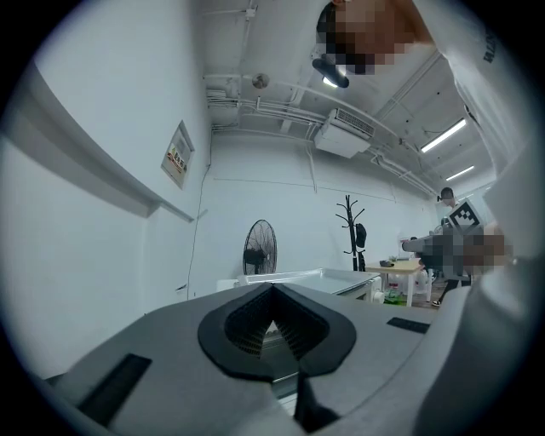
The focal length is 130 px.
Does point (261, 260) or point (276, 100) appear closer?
point (261, 260)

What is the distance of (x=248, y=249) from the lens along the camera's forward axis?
52.79 inches

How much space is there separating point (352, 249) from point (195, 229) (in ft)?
6.759

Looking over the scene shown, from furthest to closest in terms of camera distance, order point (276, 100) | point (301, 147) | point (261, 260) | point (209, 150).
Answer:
point (301, 147) > point (209, 150) > point (276, 100) > point (261, 260)

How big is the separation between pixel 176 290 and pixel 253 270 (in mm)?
881

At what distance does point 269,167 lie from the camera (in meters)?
2.060

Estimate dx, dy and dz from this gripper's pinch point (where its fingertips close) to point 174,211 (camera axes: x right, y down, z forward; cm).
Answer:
(-102.4, -9.8, 100.7)

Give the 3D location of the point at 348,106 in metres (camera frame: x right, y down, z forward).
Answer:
(1.116, -1.644, 1.398)

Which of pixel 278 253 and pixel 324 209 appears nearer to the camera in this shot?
pixel 278 253

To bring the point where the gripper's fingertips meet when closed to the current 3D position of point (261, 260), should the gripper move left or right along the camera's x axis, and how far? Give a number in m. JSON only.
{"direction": "left", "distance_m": 0.141}

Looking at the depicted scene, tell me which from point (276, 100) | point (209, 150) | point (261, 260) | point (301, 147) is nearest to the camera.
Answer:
point (261, 260)

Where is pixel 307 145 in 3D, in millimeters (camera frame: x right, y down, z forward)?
(679, -1417, 2333)

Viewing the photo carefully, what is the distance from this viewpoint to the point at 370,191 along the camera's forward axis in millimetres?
2454

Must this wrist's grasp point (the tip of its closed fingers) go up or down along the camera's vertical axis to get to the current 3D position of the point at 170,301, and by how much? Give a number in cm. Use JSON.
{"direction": "down", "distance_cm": 78.7}

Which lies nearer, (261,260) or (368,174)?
(261,260)

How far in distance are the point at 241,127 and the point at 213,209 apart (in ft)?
5.179

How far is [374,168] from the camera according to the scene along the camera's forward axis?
2.703m

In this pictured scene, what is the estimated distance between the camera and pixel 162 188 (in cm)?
82.2

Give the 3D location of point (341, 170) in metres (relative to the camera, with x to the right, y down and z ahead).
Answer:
(1.398, -0.932, 2.382)

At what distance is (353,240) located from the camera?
4.703 feet

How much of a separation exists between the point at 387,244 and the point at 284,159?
2.800 metres

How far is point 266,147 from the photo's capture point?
2.137 m

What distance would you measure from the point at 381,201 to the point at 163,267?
3908 mm

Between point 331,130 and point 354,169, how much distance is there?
1175 mm

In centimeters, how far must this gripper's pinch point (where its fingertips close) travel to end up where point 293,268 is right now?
180.5

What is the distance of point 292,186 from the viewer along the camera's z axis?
81.30 inches

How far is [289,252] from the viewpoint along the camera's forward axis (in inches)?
70.61
